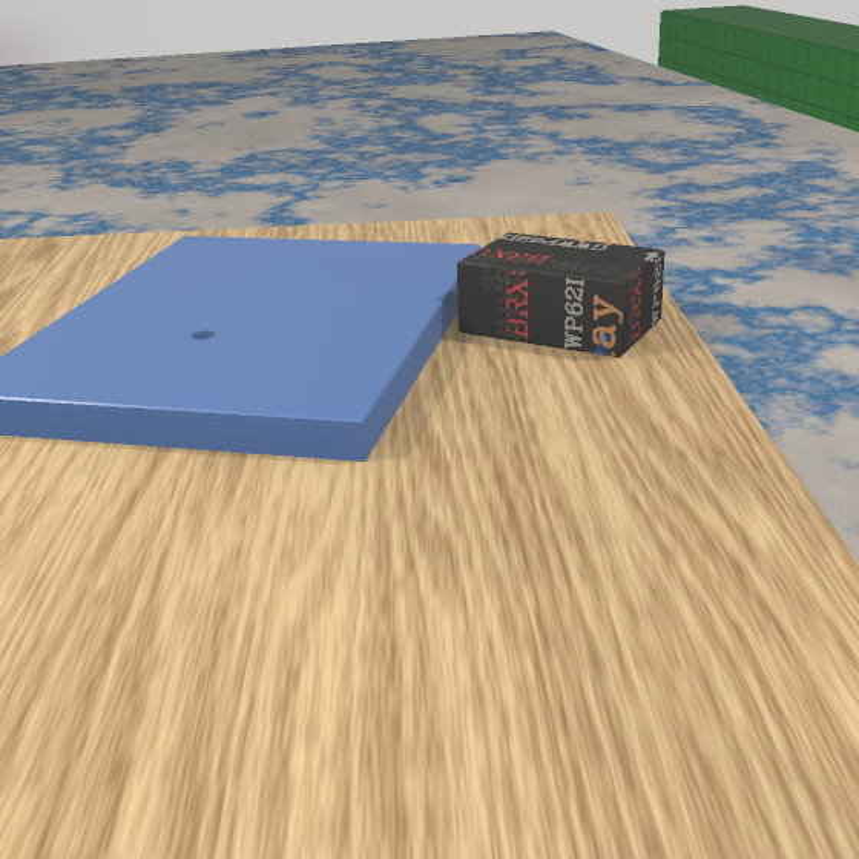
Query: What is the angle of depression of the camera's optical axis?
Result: approx. 25 degrees
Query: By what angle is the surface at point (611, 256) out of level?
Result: approx. 0 degrees
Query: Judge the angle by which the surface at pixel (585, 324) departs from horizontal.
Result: approx. 90 degrees
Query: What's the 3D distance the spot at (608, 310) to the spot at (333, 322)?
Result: approx. 85 mm
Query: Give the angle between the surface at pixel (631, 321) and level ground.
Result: approx. 90 degrees
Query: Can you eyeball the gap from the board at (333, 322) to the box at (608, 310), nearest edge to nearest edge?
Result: approx. 5 mm
